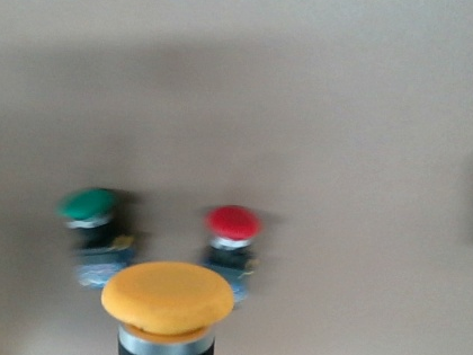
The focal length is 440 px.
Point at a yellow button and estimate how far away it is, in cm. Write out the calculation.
Pixel: (163, 298)
Edges: (101, 298), (232, 298)
Span in the image = 232 - 101 = 131 px
Actual span ≈ 3.8 cm
Distance from the camera = focal length · actual span / span in the image = 440 · 3.8 / 131 = 12.8 cm
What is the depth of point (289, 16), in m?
0.272
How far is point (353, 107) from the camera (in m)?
0.291
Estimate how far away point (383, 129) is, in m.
0.294
